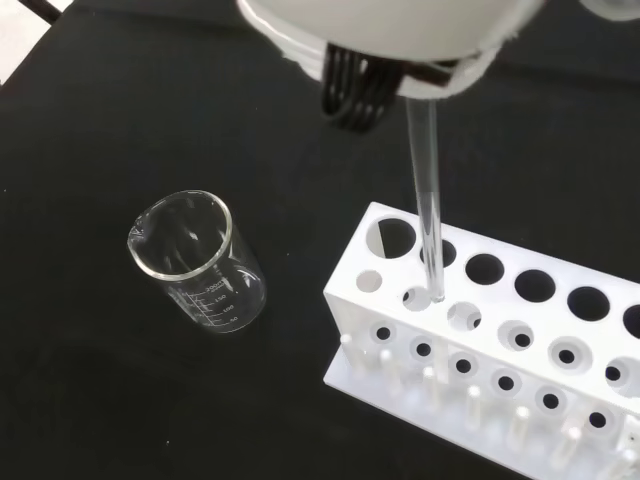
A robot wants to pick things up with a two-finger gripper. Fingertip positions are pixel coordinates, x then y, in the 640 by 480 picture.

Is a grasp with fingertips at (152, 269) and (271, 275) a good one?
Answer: No

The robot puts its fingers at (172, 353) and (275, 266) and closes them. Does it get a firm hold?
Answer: No

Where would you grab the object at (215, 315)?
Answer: [[140, 291], [249, 217]]

